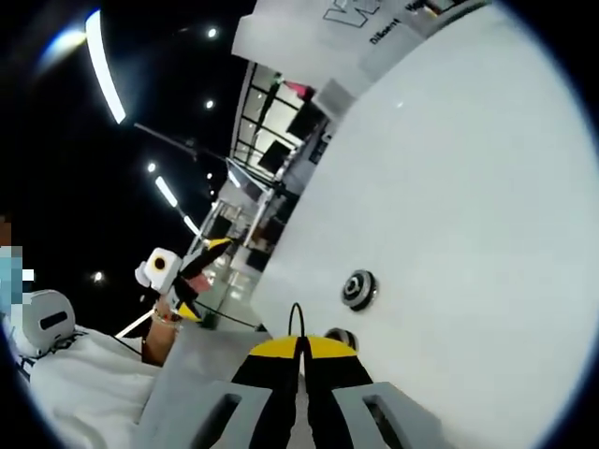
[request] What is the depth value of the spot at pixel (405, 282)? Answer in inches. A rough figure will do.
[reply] About 6 in.
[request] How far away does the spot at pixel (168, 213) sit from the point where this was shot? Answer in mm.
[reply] The depth is 3569 mm.
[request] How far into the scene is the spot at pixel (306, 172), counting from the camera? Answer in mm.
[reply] It's roughly 2200 mm from the lens.
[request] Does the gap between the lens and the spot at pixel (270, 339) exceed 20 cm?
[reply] Yes
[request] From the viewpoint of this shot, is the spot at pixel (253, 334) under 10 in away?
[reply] No
